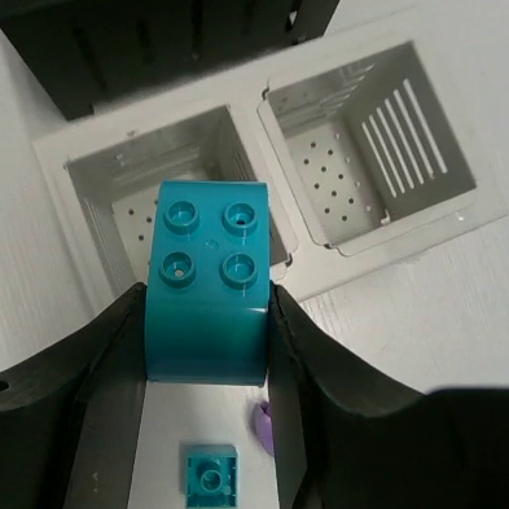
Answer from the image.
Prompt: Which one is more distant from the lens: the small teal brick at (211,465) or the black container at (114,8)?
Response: The small teal brick

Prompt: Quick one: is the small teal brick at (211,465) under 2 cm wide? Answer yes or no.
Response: No

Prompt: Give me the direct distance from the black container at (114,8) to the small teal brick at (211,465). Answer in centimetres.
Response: 26.4 cm

